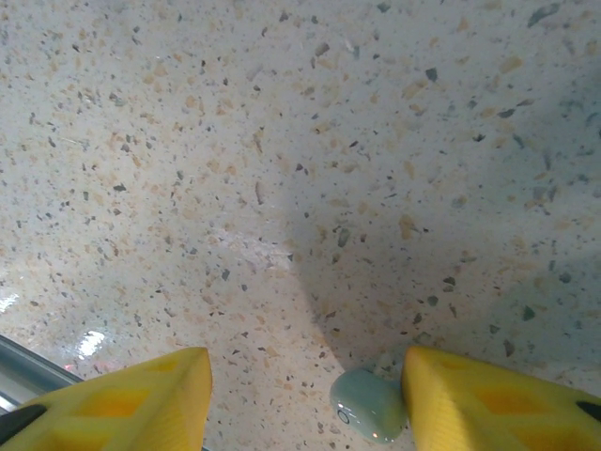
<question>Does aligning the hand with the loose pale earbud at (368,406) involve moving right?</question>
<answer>yep</answer>
